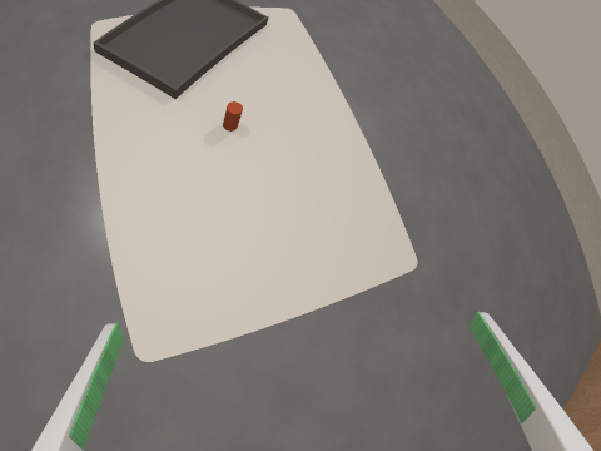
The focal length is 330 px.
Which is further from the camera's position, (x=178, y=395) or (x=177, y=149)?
(x=177, y=149)

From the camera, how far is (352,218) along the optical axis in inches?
14.07

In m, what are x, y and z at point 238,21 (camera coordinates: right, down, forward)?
(-0.083, -0.292, 0.404)

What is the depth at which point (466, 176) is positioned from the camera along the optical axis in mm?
458

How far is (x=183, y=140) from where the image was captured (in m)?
0.32

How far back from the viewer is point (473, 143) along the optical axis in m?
0.50

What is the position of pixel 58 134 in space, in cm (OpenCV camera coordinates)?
(-25.3, -9.7, 27.2)

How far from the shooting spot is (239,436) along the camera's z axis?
0.25m

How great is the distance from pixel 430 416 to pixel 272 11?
594 millimetres

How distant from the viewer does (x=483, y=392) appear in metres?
0.35

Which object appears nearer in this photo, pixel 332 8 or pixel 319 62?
pixel 319 62

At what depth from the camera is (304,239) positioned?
0.33m

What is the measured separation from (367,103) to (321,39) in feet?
0.43

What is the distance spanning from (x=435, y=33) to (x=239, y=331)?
0.71m

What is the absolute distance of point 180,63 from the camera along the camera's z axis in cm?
34.8

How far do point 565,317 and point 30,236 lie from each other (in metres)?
0.80

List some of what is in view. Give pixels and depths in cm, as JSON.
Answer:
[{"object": "tray", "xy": [179, 40], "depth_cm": 35.9}, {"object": "cap", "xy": [232, 115], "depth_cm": 31.6}]
